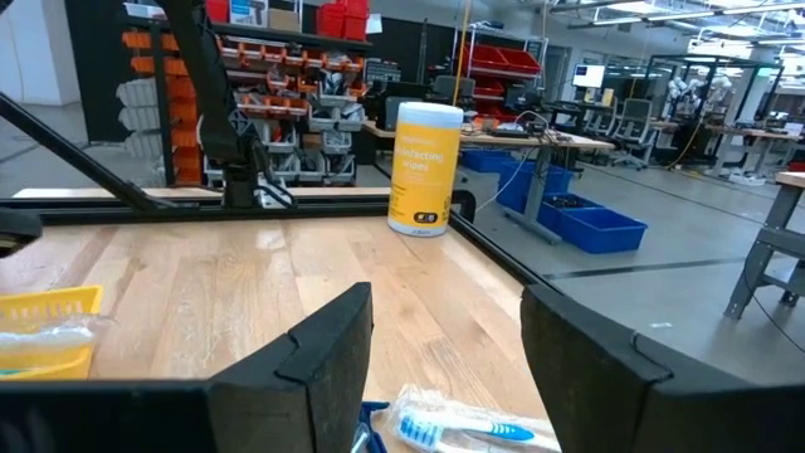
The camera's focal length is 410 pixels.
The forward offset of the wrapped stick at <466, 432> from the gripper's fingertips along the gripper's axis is 5.7 inches.
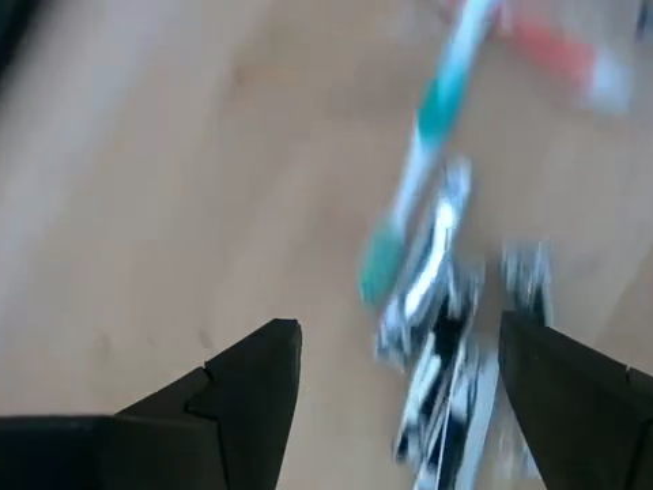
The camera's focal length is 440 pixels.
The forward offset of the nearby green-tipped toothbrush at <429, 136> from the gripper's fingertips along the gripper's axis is 2.9 inches.
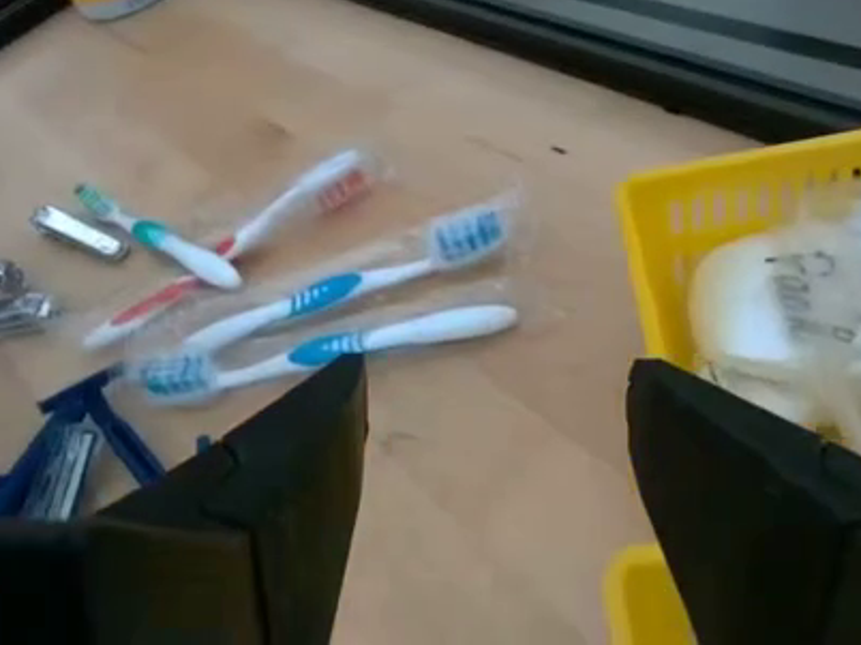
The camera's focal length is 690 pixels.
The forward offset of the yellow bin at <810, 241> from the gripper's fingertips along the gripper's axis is 4.0 inches.
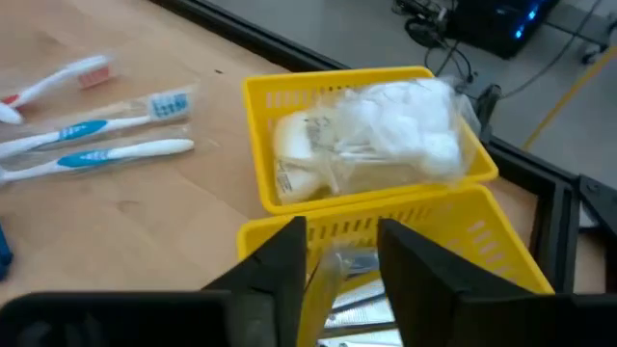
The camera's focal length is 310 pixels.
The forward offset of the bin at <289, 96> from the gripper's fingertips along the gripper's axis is 5.8 inches.
